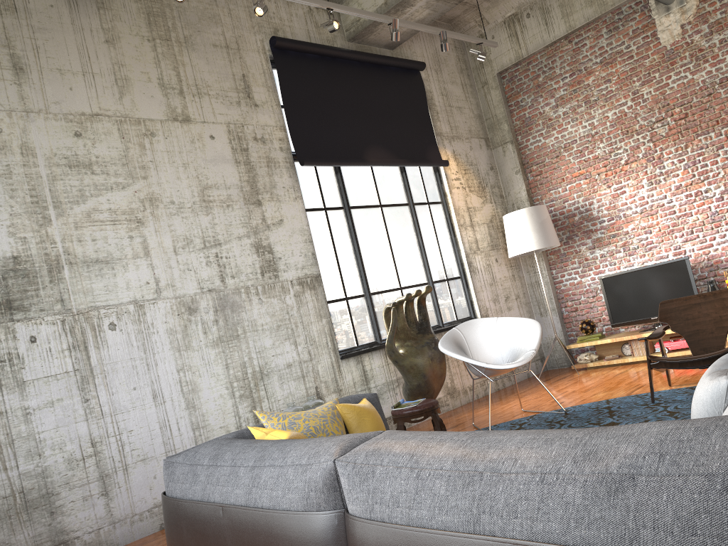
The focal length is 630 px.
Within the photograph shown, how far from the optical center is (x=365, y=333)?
7.11 meters

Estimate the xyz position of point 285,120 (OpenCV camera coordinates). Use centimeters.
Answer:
(-87, -191, 696)

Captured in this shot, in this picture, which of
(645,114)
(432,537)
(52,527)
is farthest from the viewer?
(645,114)

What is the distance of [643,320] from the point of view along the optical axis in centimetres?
783

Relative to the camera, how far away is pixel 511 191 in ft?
30.2

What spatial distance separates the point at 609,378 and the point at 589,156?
307 centimetres

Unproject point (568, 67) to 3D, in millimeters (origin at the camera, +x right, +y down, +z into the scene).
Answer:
(2743, -3025, 8457)

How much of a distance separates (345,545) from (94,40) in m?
5.22

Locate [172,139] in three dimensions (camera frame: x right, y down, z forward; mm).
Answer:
(-1783, -1430, 5863)

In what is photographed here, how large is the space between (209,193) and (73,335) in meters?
1.85

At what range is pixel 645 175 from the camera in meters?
7.91

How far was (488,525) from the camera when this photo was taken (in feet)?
4.82

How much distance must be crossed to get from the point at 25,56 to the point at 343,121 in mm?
3380

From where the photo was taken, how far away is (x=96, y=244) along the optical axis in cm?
520

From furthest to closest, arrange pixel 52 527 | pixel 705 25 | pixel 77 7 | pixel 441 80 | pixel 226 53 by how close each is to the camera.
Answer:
pixel 441 80
pixel 705 25
pixel 226 53
pixel 77 7
pixel 52 527

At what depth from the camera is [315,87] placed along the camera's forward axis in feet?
23.5

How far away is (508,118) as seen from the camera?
359 inches

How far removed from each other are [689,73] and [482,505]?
753cm

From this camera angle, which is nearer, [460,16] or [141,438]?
[141,438]

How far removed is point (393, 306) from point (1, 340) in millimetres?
3497

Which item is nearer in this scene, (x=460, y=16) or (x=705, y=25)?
(x=705, y=25)

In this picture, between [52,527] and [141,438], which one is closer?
[52,527]

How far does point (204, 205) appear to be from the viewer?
19.5 feet
